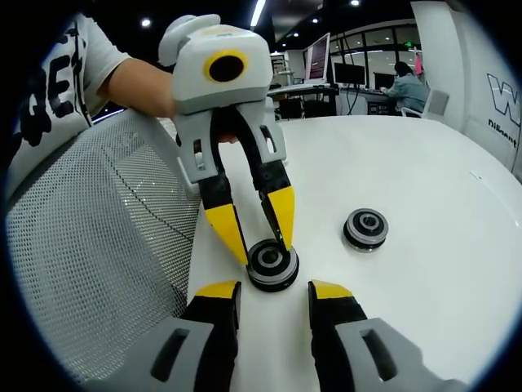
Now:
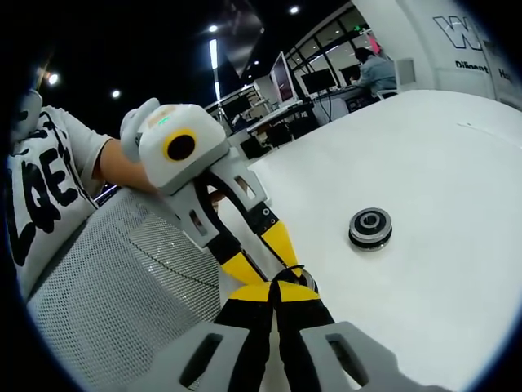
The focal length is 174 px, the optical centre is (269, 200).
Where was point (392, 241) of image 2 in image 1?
[383, 249]
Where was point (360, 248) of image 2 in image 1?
[351, 245]
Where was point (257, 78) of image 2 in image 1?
[290, 49]
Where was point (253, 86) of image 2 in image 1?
[283, 55]
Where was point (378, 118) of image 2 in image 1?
[397, 131]
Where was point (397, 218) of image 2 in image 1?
[393, 228]
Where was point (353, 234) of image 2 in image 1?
[349, 228]
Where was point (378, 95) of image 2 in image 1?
[402, 111]
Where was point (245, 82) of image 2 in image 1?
[277, 49]
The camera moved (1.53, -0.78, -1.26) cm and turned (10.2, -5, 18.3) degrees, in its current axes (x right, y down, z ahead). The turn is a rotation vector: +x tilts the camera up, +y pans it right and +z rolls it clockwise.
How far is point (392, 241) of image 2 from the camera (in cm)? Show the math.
Same point in image 1: (383, 249)
Lens distortion: too large to triangulate
Estimated depth ≈ 12.9 cm
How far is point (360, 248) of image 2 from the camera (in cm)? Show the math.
Same point in image 1: (351, 245)
Lens distortion: too large to triangulate
Estimated depth ≈ 14.4 cm
